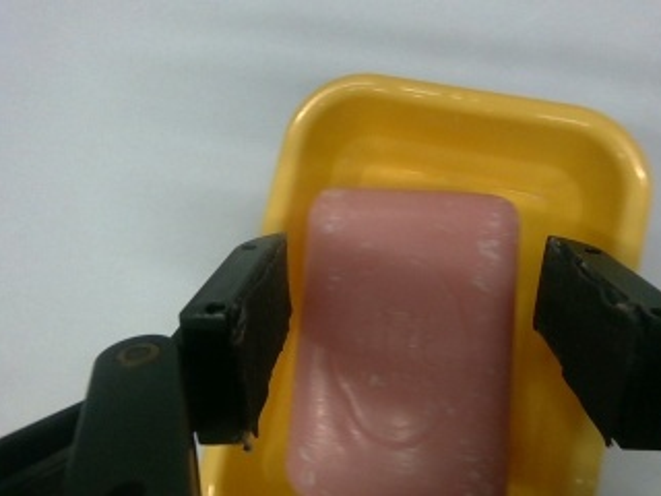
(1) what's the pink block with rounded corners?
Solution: It looks like a bar of soap.
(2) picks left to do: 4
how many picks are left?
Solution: There are 4 picks left to do.
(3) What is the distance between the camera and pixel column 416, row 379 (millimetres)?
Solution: 84 millimetres
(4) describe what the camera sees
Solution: A pink bar that looks like soap sits in a yellow tray on a white surface, with black gripper jaws on either side.
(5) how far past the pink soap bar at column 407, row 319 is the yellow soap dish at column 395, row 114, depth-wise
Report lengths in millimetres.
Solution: 35 millimetres
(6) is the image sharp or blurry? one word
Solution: Blurry
